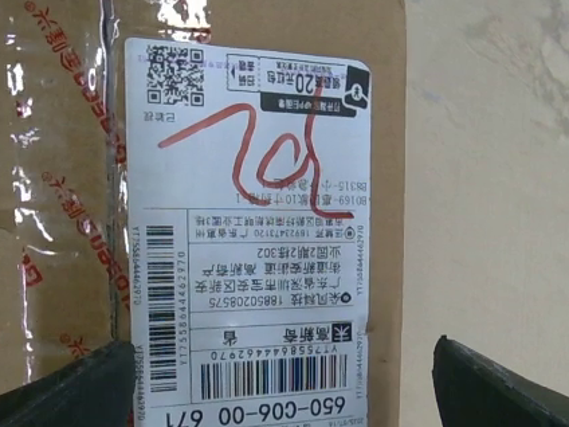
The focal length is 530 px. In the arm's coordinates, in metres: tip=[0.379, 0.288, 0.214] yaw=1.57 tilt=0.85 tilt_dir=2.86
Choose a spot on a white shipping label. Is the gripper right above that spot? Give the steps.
White shipping label: pixel (250, 144)
Where the gripper would land: (263, 342)
Offset right in the picture ≈ -0.005 m
Offset up in the picture ≈ 0.059 m
Picture right, in the arm's axes = (cos(yaw), sin(yaw)) = (cos(1.57), sin(1.57)) = (0.001, 1.000)
Picture up, in the arm's axes = (-sin(yaw), cos(yaw)) = (-1.000, 0.001)
Move = offset right · picture right + offset up · picture up = -0.005 · (0.001, 1.000) + 0.059 · (-1.000, 0.001) = (-0.059, -0.005) m
New position = tip + move = (0.379, 0.288) + (-0.059, -0.005) = (0.320, 0.283) m
Distance to move = √((-0.059)² + (-0.005)²) = 0.059 m
Lined up (within 0.02 m)? 0.059 ≥ 0.02, so no
